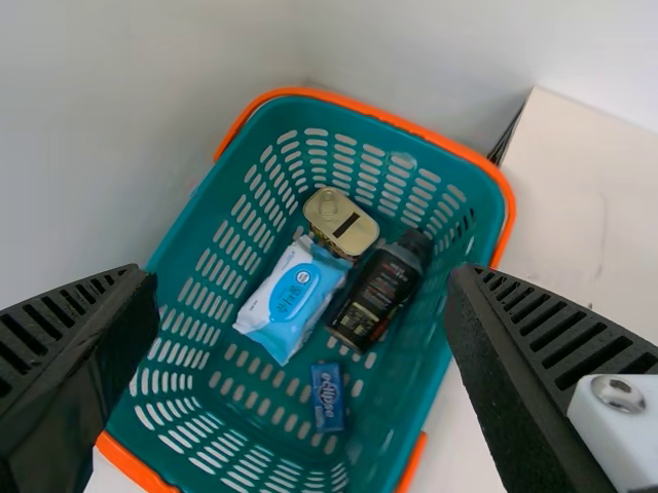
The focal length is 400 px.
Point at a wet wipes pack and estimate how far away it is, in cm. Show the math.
Position in the image: (280, 315)
Edge pixels: (260, 342), (328, 252)
Size in the image = √((328 - 260)² + (342 - 252)²) = 113 px
Actual size ≈ 14.1 cm
Depth = focal length · actual size / size in the image = 400 · 14.1 / 113 = 49.9 cm
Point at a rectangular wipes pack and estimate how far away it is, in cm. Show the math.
Position in the image: (325, 375)
Edge pixels: (326, 363), (328, 431)
Size in the image = √((328 - 326)² + (431 - 363)²) = 68 px
Actual size ≈ 7.5 cm
Depth = focal length · actual size / size in the image = 400 · 7.5 / 68 = 44.1 cm
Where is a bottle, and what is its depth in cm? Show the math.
Position in the image: (389, 277)
Edge pixels: (343, 341), (421, 233)
Size in the image = √((421 - 343)² + (341 - 233)²) = 133 px
Actual size ≈ 16.9 cm
Depth = focal length · actual size / size in the image = 400 · 16.9 / 133 = 50.8 cm
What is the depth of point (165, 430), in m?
0.37
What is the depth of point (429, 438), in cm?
34.9
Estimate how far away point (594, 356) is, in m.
0.07
